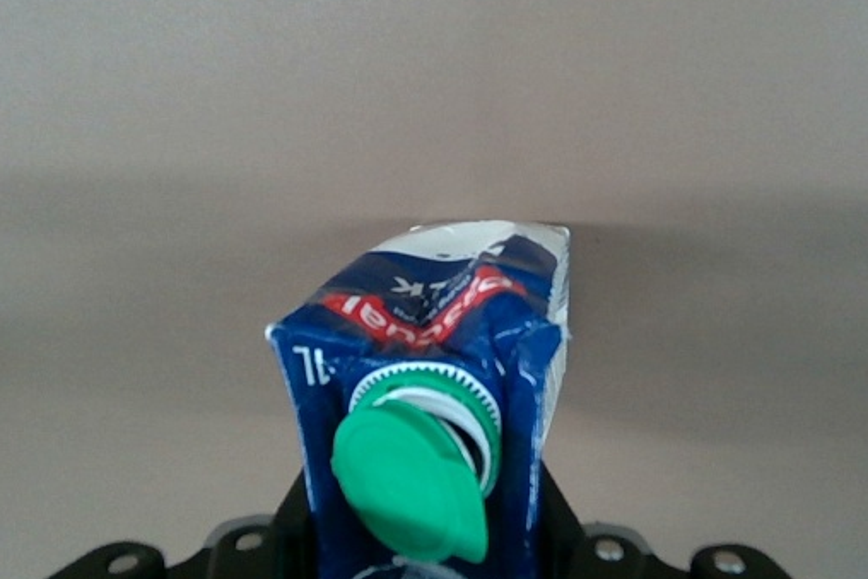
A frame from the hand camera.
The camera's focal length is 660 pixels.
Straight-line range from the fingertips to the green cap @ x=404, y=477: 5.3 cm.
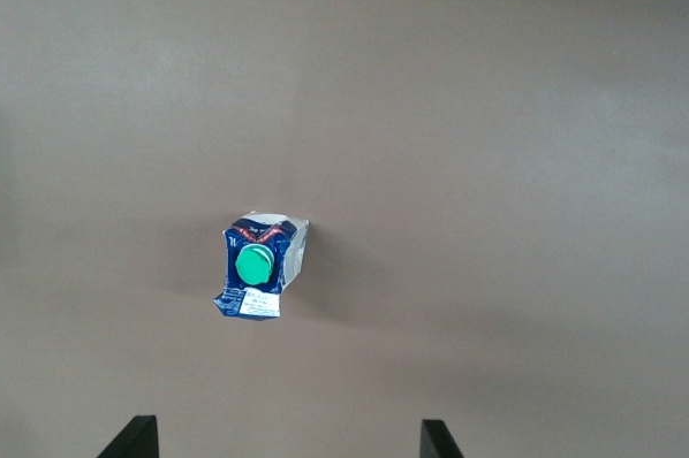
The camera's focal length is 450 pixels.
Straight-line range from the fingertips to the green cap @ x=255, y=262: 23.1 cm.
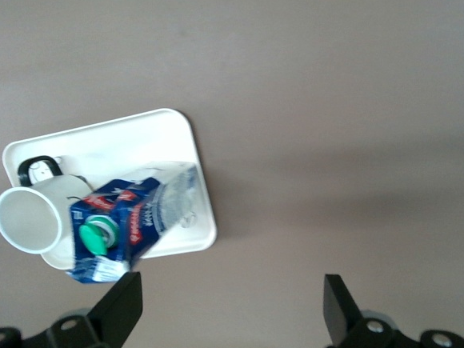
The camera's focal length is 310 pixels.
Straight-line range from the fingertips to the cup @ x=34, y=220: 42.9 cm.
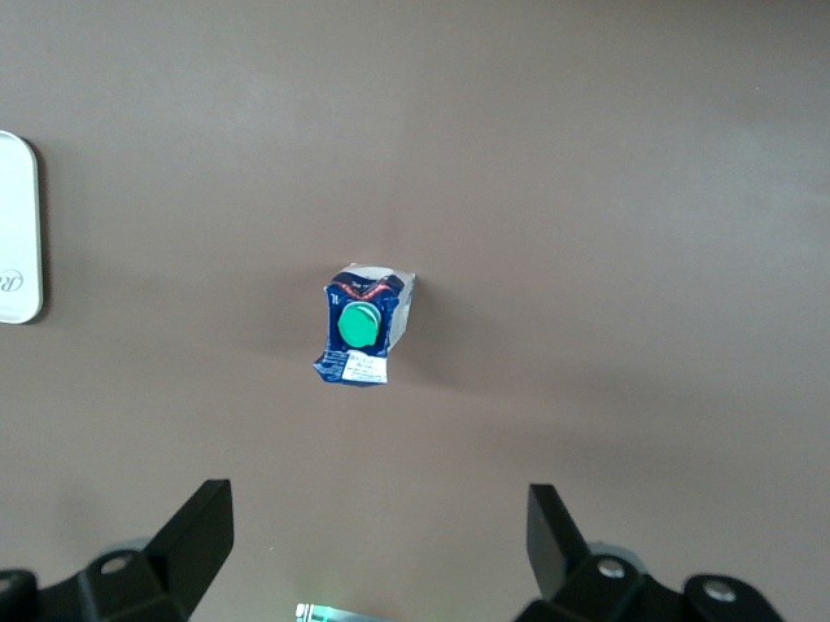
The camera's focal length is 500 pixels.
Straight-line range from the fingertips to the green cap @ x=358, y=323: 22.9 cm.
